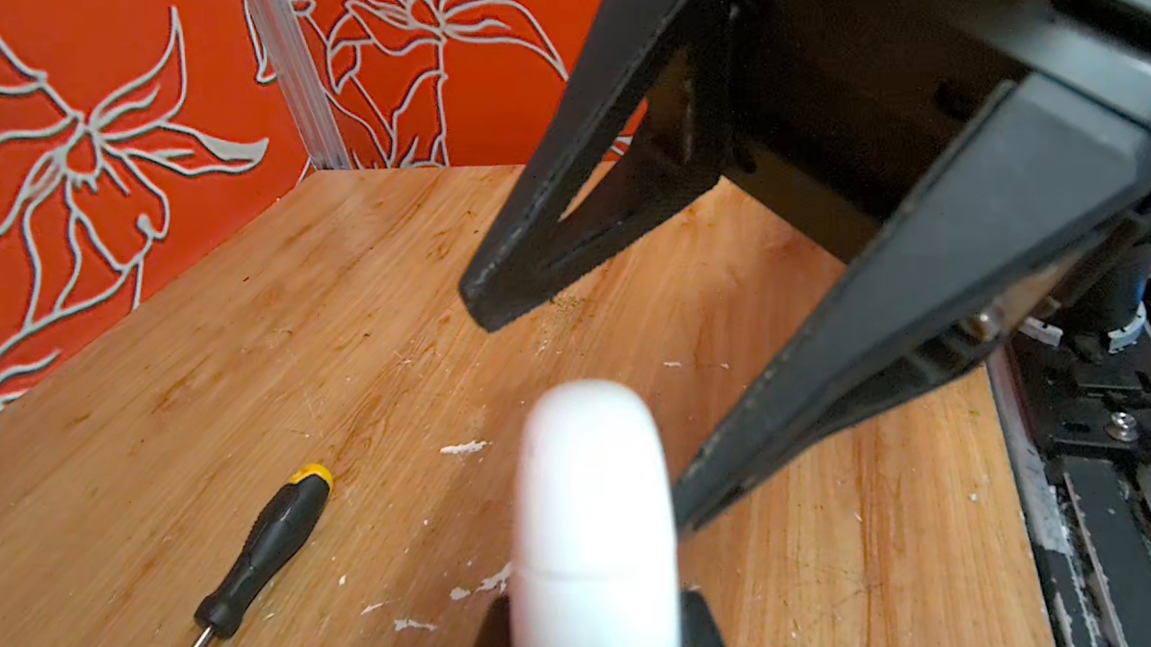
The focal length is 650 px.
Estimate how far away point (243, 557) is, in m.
0.33
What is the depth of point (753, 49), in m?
0.14
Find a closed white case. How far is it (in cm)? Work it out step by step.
Location: (594, 581)
Edges: (510, 597), (679, 587)
Apparent size = √((679 − 510)² + (597 − 587)²) = 169 px
Actual size ≈ 2.0 cm
Depth = focal length × actual size ÷ apparent size = 650 × 2.0 ÷ 169 = 7.7 cm
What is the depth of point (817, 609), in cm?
28.0
